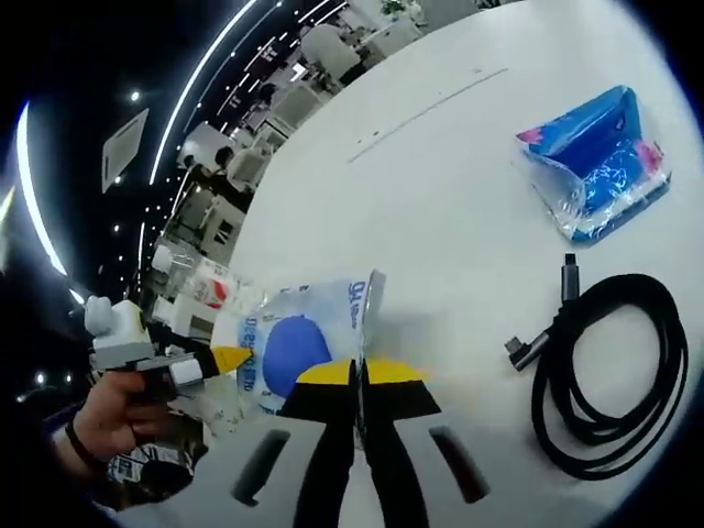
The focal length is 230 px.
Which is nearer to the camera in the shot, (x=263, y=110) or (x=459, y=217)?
(x=459, y=217)

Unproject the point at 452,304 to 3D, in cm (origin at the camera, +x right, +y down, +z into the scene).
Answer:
(6.3, 2.9, 14.0)

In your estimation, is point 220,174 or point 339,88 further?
point 220,174

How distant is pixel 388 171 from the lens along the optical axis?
0.835 feet

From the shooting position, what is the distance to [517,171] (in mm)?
139

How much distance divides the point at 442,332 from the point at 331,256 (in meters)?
0.153

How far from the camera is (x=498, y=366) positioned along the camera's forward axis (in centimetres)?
10.1

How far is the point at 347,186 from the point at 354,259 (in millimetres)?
125

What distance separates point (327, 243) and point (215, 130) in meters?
5.501

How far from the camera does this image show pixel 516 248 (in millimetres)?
122

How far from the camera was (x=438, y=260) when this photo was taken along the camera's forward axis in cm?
16.2

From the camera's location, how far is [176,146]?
11.687 ft

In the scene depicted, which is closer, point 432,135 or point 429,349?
point 429,349

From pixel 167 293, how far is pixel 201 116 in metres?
3.946

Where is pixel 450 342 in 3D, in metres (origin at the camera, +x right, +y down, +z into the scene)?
(0.059, 0.052, 0.129)

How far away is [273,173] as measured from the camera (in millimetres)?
706

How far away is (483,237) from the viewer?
14.3 centimetres

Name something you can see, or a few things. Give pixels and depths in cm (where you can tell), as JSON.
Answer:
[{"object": "bag", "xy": [297, 341], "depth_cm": 15.7}, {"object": "coiled black cable", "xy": [611, 369]}, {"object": "blue packet", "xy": [600, 160]}]
